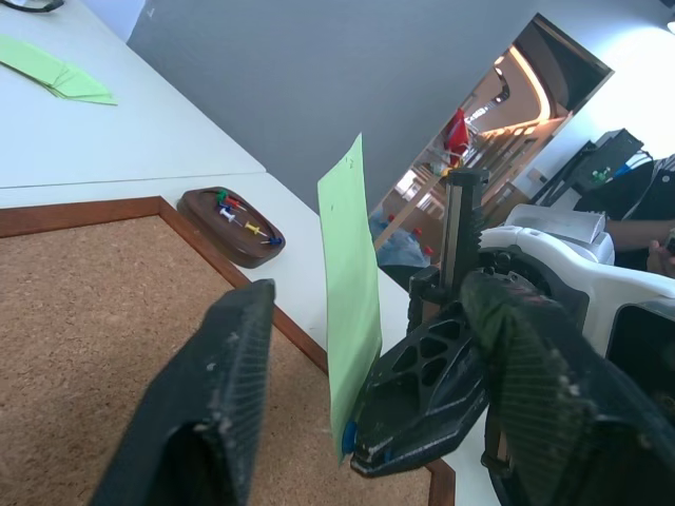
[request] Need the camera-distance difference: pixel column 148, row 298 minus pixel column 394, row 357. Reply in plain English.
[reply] From the camera, pixel column 148, row 298 is more distant than pixel column 394, row 357 by 123 mm.
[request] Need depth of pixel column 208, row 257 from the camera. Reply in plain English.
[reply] Pixel column 208, row 257 lies at roughly 298 mm from the camera.
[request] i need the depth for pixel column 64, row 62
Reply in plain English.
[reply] The distance from the camera to pixel column 64, row 62 is 432 mm.
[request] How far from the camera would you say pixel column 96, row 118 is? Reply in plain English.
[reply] Pixel column 96, row 118 has a depth from the camera of 383 mm.
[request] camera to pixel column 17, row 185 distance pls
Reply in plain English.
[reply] The distance between the lens and pixel column 17, row 185 is 242 mm.
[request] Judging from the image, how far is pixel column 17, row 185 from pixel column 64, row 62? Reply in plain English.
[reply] Pixel column 17, row 185 and pixel column 64, row 62 are 270 mm apart.
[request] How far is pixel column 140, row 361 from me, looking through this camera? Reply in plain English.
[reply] Pixel column 140, row 361 lies at roughly 193 mm from the camera.
